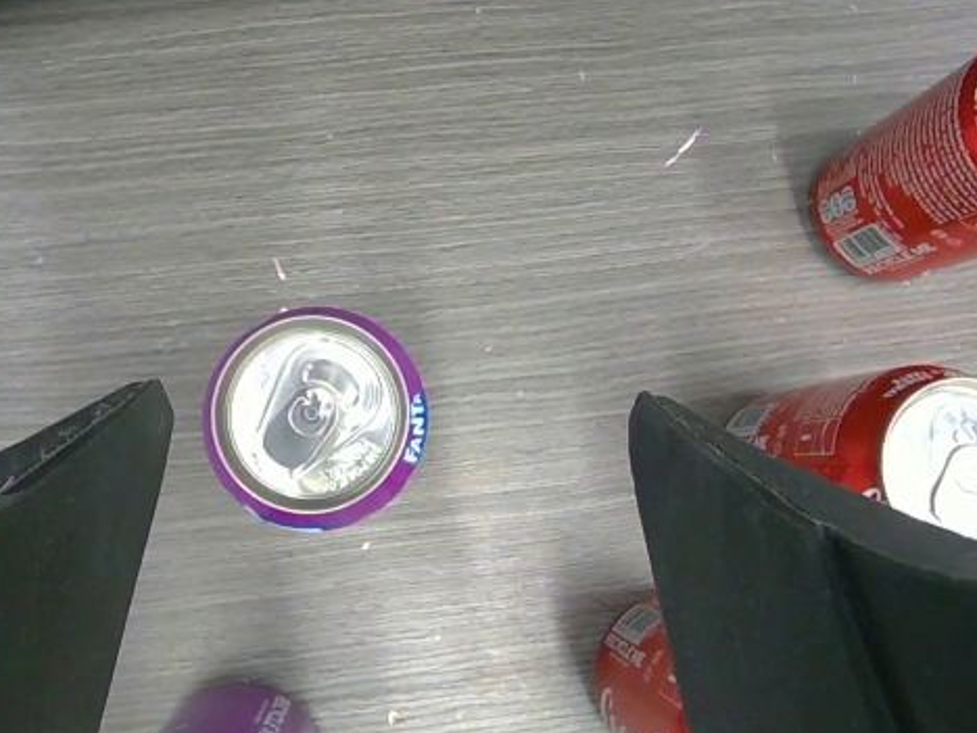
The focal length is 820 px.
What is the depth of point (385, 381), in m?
0.23
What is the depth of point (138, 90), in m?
0.36
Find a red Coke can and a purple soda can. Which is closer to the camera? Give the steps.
Red Coke can: at (633, 665), depth ≈ 27.6 cm
Purple soda can: at (314, 429), depth ≈ 22.1 cm
Depths: 22.1 < 27.6
Closer to the camera: purple soda can
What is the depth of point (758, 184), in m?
0.36
